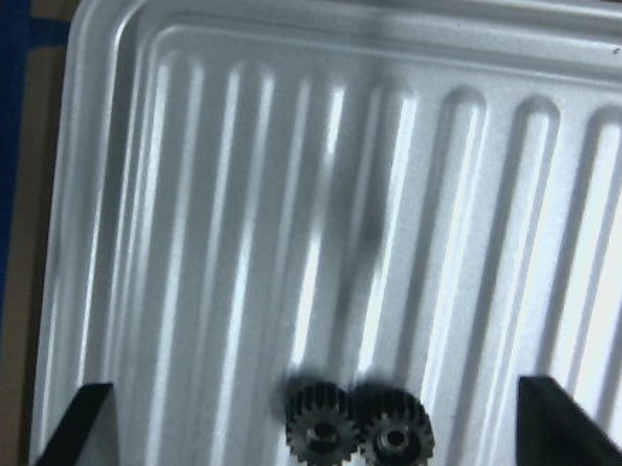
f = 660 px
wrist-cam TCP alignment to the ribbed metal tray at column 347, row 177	Right 12 mm, up 48 mm.
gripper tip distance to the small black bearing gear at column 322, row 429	40 mm.
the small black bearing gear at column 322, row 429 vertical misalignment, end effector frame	Down 26 mm.
